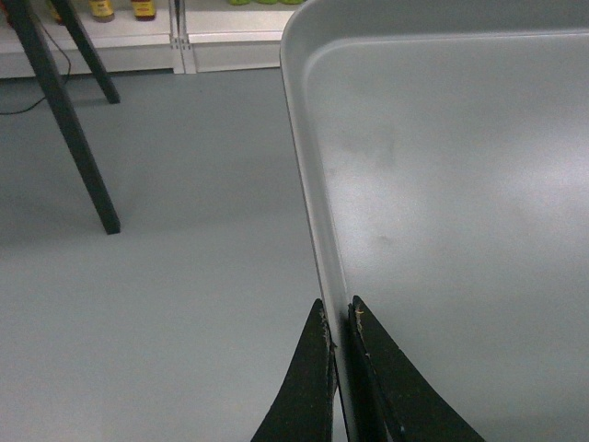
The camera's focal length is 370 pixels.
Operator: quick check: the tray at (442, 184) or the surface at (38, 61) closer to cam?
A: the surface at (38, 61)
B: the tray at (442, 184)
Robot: B: the tray at (442, 184)
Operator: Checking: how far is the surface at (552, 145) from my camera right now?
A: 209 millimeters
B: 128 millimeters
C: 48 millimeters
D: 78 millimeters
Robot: B: 128 millimeters
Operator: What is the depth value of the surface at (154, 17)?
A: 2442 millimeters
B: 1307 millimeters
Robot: B: 1307 millimeters
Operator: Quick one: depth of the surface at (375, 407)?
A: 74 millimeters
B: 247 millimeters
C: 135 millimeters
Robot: A: 74 millimeters
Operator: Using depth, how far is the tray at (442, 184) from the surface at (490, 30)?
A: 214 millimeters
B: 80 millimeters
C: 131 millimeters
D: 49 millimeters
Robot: B: 80 millimeters
